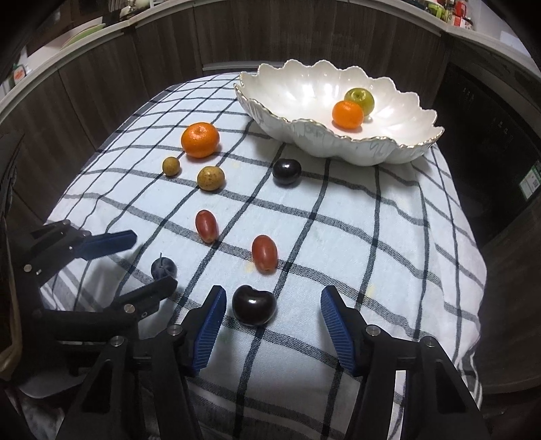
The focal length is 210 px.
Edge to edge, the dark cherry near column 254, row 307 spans 0.03 m.
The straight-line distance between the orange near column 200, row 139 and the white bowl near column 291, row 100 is 0.19 m.
